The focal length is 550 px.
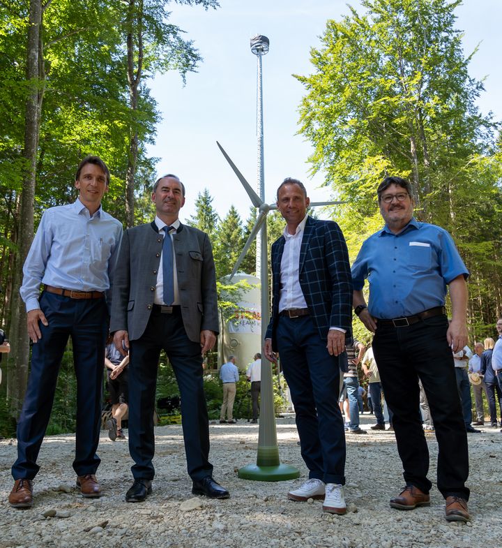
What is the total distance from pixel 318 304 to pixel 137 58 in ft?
56.9

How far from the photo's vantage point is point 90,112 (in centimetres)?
1391

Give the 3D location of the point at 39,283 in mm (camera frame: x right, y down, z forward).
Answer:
(-1556, 72, 4008)

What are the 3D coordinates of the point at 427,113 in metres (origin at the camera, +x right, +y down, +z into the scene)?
(6.14, -5.57, 18.94)

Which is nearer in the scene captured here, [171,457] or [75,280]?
[75,280]

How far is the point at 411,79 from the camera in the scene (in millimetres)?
18938

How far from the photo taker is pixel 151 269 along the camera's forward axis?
400cm

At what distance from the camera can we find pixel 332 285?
152 inches

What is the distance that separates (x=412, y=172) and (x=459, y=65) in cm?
405

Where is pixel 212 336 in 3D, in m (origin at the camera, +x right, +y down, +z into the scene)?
(-0.29, 0.47, 4.06)

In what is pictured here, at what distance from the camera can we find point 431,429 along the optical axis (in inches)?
375

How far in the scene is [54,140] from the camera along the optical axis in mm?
15750

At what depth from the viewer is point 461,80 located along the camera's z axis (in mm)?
19359

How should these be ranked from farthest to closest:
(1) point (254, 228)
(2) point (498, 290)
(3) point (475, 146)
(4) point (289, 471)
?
(2) point (498, 290) → (3) point (475, 146) → (1) point (254, 228) → (4) point (289, 471)

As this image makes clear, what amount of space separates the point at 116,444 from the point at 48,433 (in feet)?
14.0

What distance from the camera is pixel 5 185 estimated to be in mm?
10070

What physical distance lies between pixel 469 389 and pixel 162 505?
7.45 metres

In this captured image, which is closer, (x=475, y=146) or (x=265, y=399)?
(x=265, y=399)

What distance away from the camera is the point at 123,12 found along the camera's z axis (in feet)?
49.6

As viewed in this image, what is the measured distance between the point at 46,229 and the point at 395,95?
1748 centimetres

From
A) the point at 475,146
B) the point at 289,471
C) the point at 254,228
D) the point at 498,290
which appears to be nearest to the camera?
the point at 289,471

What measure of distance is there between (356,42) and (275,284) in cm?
1823
